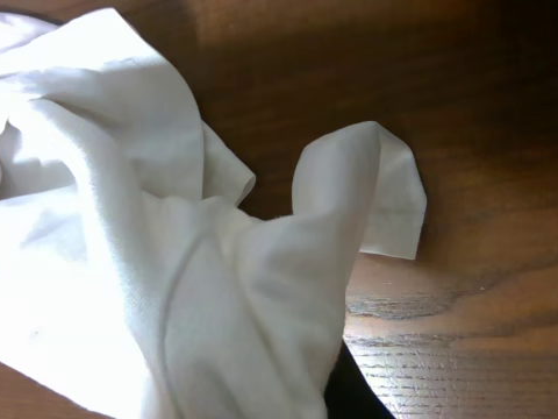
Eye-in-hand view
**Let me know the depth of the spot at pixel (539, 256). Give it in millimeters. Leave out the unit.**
149

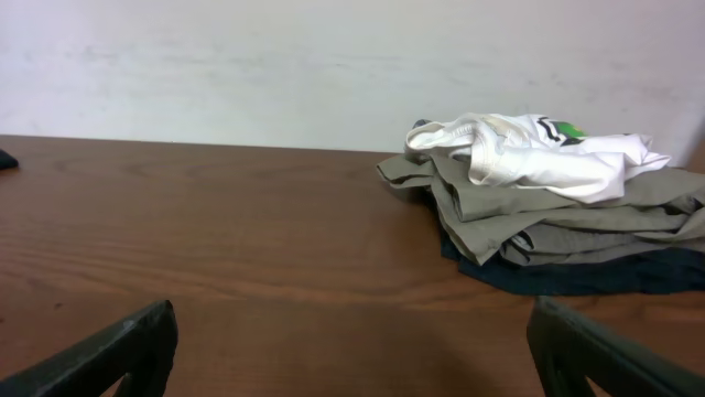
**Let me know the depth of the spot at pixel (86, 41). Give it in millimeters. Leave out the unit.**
543

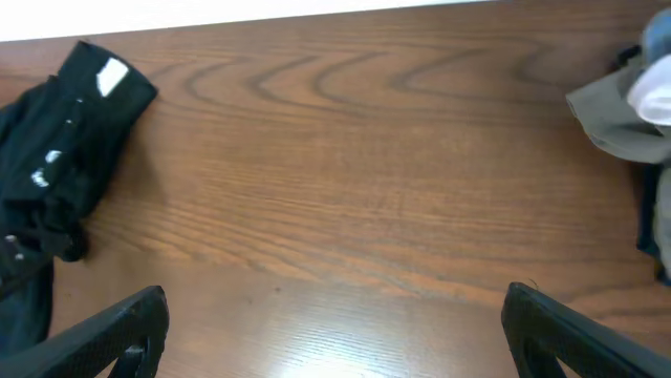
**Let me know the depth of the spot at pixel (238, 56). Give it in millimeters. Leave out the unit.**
490

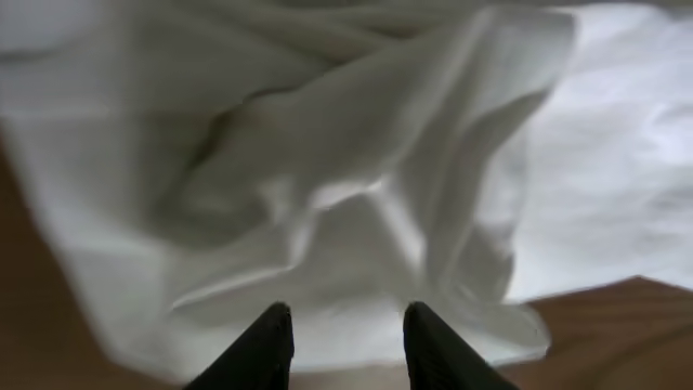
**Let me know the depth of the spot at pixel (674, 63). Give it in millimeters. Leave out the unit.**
132

